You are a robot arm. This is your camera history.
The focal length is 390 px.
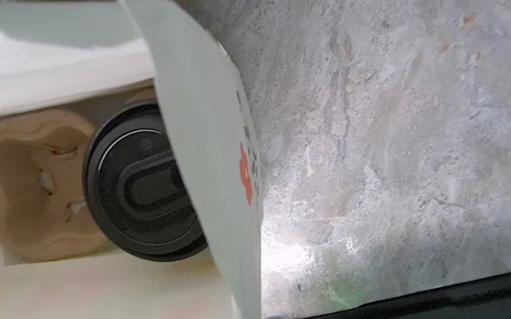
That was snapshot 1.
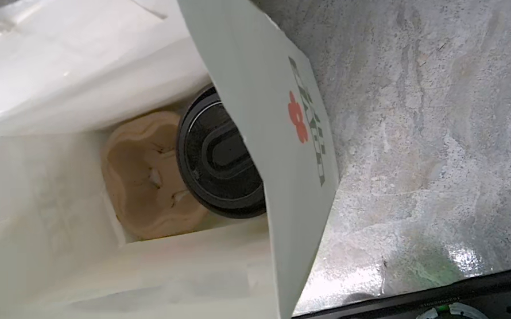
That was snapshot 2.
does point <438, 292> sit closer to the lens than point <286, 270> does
No.

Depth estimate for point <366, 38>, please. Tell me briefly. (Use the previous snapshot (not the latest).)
33.4 centimetres from the camera.

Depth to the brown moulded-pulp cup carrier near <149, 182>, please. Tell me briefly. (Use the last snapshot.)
It's roughly 37.5 centimetres from the lens.

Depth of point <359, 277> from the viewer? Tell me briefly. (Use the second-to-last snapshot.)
35.4 centimetres or so.

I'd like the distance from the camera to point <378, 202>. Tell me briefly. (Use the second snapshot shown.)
Approximately 36.0 centimetres.

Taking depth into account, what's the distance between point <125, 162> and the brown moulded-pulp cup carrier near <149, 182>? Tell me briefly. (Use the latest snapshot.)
The distance is about 3.0 centimetres.

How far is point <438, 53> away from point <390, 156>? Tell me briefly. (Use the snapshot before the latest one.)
Best guess: 8.7 centimetres.

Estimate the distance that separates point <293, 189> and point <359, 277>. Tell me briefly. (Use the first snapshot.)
roughly 9.8 centimetres

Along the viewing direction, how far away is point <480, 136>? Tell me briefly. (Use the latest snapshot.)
Depth: 33.8 centimetres.

